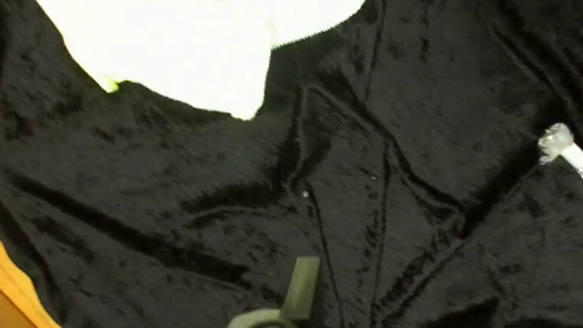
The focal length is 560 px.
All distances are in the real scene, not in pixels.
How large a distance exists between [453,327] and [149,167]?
0.962 ft

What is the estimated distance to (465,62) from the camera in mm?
385

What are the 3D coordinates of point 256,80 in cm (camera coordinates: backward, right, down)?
(-37.7, -2.2, -5.4)

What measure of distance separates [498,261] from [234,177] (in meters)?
0.227

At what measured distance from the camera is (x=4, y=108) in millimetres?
497

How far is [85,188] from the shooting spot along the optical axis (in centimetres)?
51.0

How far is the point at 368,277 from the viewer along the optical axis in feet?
1.551

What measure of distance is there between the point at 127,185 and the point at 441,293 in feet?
0.924

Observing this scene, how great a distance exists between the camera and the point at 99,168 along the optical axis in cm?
49.8

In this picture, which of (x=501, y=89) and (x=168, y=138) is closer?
(x=501, y=89)

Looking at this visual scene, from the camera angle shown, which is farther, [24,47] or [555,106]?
[24,47]

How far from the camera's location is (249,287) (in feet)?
1.667

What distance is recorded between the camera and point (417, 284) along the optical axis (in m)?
0.458

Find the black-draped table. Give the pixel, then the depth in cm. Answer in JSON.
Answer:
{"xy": [374, 173], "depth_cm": 42.9}

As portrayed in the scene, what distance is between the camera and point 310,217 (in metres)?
0.462

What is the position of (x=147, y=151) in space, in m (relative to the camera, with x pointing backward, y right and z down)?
(-0.480, -0.115, -0.009)

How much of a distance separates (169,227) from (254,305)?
4.06 inches

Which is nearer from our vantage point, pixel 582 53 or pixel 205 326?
pixel 582 53

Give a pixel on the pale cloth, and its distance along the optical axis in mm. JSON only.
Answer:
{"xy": [184, 13], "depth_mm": 374}
